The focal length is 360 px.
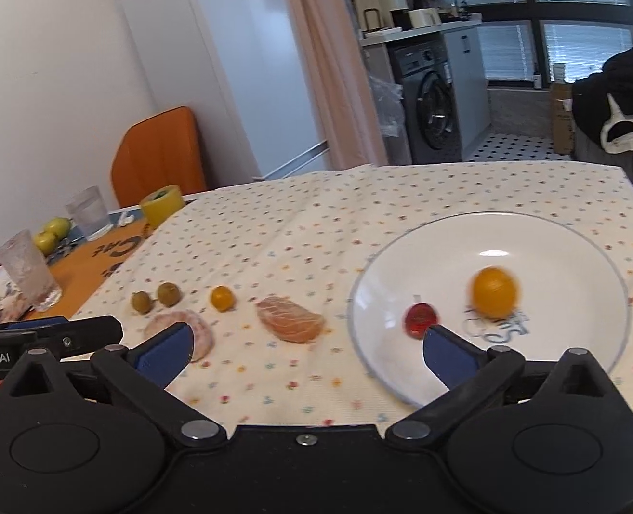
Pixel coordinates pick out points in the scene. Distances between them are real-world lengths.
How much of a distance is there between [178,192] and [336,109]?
0.802m

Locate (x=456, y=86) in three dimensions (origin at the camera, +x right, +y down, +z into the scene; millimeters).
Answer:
(853, -1014, 1878)

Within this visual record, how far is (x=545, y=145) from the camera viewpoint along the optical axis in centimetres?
204.3

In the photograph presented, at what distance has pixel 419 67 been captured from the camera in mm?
1559

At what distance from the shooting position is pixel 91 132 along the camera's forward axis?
1.115m

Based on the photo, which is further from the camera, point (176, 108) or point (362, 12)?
point (362, 12)

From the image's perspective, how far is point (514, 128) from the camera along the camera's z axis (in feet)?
7.471

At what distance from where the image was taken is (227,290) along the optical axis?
1.143ft

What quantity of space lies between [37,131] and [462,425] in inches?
57.06

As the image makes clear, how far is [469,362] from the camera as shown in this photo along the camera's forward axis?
3.79 inches

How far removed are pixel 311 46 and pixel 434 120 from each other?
0.915 m

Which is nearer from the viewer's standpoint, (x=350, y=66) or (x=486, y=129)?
(x=350, y=66)

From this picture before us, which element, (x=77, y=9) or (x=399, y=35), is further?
(x=399, y=35)

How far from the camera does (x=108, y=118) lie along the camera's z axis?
114.4 centimetres

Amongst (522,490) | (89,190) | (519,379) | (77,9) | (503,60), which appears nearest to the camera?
(522,490)

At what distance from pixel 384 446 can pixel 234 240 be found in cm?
43.4

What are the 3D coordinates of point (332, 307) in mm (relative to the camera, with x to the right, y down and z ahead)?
(13, 43, 306)

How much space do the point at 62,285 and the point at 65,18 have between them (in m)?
1.141

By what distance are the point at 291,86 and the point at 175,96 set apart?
0.429 meters

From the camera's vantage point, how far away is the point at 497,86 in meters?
2.219

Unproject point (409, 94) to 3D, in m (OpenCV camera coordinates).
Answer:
(0.447, -0.765, 1.539)

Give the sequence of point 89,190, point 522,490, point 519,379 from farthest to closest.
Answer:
point 89,190 > point 519,379 > point 522,490

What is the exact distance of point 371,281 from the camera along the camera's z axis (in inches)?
10.87
